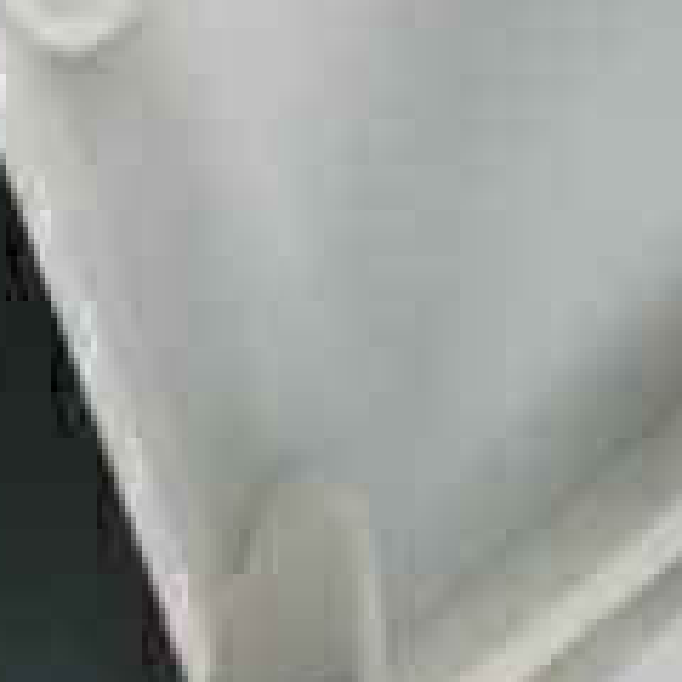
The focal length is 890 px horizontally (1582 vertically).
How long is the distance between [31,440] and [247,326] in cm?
5.4

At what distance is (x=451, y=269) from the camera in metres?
0.21

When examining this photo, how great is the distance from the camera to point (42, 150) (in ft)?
0.59

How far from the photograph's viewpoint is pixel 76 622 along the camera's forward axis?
223mm

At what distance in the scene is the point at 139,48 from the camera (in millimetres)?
198

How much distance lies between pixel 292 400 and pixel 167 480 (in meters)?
0.03

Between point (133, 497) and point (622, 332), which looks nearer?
point (133, 497)

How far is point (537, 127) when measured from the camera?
0.660 feet

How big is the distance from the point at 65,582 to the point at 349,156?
9.2 cm

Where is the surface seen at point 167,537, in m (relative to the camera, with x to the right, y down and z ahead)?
(-0.036, 0.023, 0.189)

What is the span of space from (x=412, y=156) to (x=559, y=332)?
42 millimetres

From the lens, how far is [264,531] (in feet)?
0.66

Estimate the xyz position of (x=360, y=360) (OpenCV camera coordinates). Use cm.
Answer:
(0.5, 0.3, 21.0)

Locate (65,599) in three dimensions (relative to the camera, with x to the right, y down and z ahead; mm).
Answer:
(-67, 36, 223)

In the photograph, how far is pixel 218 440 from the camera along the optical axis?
21.3cm

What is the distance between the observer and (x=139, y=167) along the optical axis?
202 mm

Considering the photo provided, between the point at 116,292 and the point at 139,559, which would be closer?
the point at 116,292

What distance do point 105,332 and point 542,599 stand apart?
0.10m

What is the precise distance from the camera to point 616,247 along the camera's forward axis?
20.5cm

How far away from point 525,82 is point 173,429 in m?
0.09
